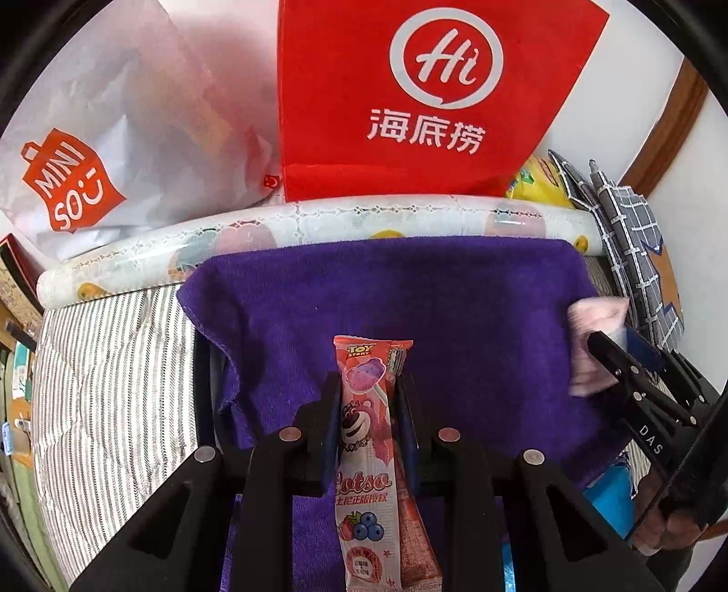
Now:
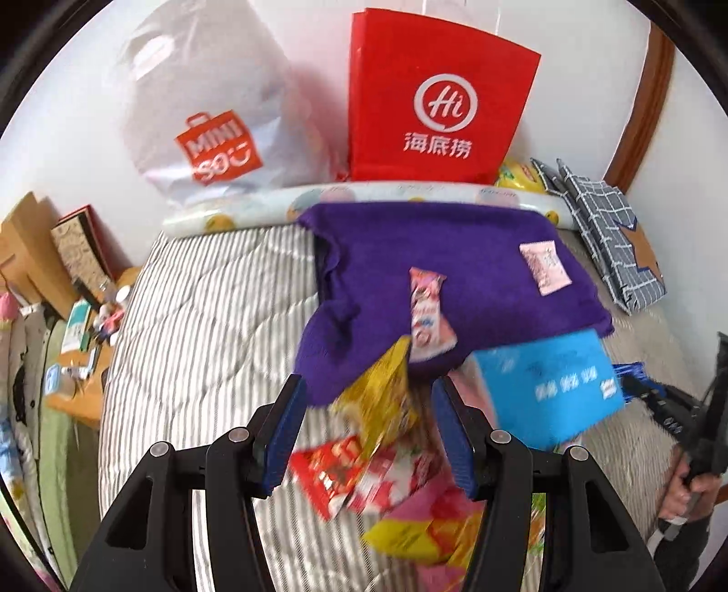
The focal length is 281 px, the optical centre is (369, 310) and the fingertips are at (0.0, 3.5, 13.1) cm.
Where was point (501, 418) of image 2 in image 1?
out of view
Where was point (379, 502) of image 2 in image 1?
out of view
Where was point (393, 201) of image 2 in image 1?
[345, 240]
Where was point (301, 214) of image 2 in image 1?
[189, 275]
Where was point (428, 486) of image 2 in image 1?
out of view
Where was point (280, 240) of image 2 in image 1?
[170, 313]
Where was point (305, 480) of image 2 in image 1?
out of view
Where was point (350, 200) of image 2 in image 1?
[265, 244]
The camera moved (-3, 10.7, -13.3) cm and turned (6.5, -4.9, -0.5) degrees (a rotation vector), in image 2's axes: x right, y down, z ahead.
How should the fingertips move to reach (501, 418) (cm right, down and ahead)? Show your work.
Same point in image 1: out of view, so can't triangulate
Depth by eye: about 15.9 cm
Right of the camera: about 8.6 cm
Down from the camera: about 7.0 cm
Offset = (right, down, depth) - fingertips = (8.6, 7.0, 15.9) - (0.0, 3.5, 13.1) = (8.6, 3.5, 2.8) cm
Is that point where the fingertips would close? no
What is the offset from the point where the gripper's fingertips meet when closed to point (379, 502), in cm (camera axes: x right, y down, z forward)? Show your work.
Same point in image 1: out of view, so can't triangulate
Depth by eye: about 14.7 cm
Right of the camera: about 0.6 cm
Down from the camera: about 12.2 cm
Offset = (right, down, depth) - fingertips = (0.6, 12.2, 14.7) - (0.0, 3.5, 13.1) = (0.6, 8.7, 1.6) cm
Is that point where the fingertips would close? no
